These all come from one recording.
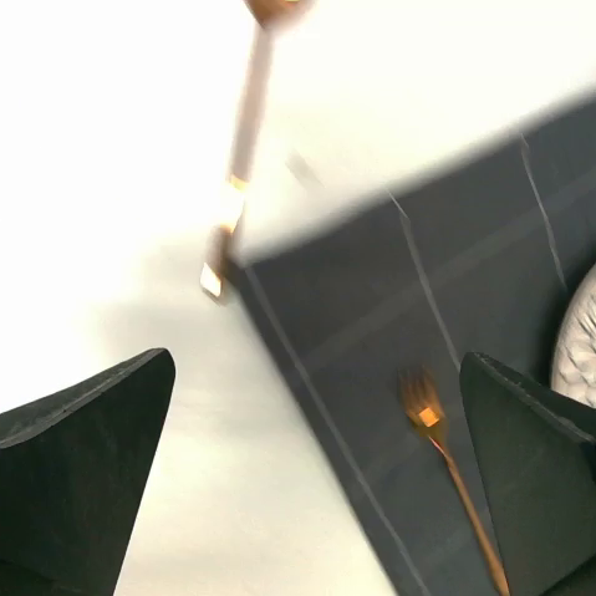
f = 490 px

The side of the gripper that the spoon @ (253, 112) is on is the left.
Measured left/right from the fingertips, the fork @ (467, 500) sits 3.9 inches right.
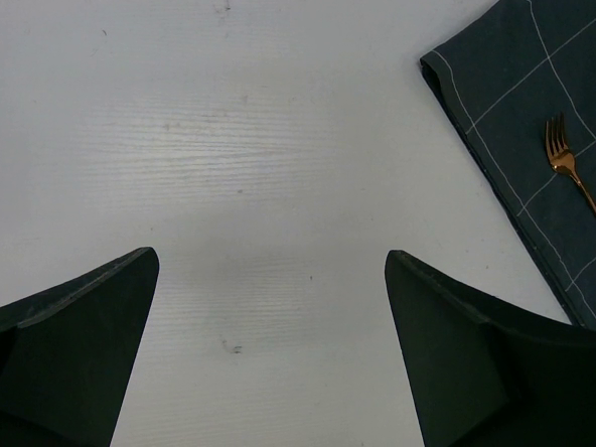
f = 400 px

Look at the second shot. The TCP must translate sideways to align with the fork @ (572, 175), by 10.4 inches right.
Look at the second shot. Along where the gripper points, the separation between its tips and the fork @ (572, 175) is 6.6 inches.
